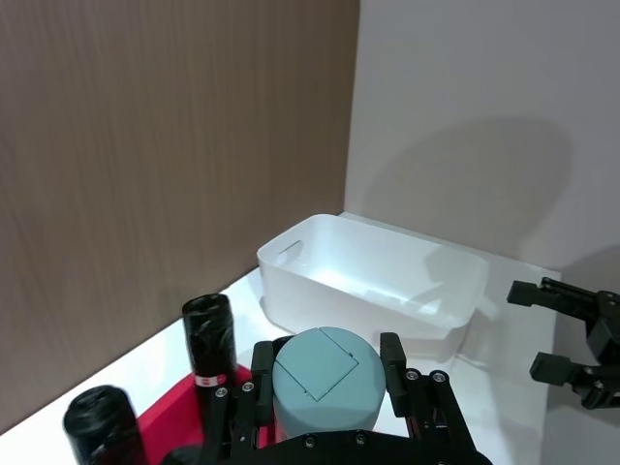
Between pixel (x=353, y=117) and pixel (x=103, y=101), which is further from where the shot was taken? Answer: Pixel (x=353, y=117).
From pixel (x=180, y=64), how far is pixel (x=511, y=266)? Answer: Around 688 millimeters.
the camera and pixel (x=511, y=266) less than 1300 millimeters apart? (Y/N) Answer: Y.
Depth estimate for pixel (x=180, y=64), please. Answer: Around 474 millimeters.
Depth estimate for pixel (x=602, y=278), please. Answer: Around 695 millimeters.
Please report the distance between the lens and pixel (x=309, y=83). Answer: Around 707 millimeters.
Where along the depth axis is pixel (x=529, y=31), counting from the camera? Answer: Around 634 millimeters.
